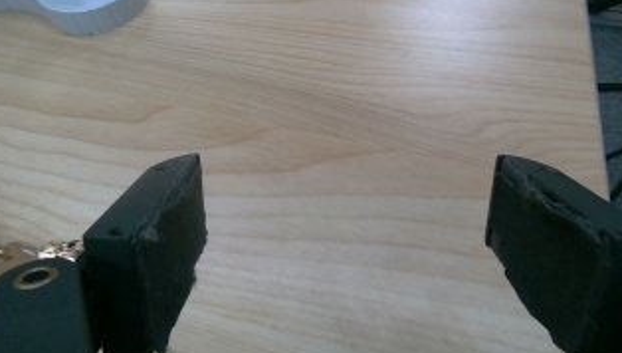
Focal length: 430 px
**Estimate depth: the spot at <315, 16>. Round it.**
Roughly 0.24 m.

**Next: the spot at <448, 32> or the spot at <581, 266>, which is closer to the camera?**
The spot at <581, 266> is closer.

**Depth of the spot at <270, 240> from the viewer? Round it.**
Roughly 0.17 m from the viewpoint.

**The spot at <480, 44> — depth? Round it.**
The camera is 0.22 m from the spot at <480, 44>.

**Measure how far the spot at <315, 16> and the spot at <448, 32> are from each other. Round it.**
About 0.07 m, straight-line.

**From this vantage point, how far off is the spot at <26, 96>? Round it.**
Around 0.22 m.

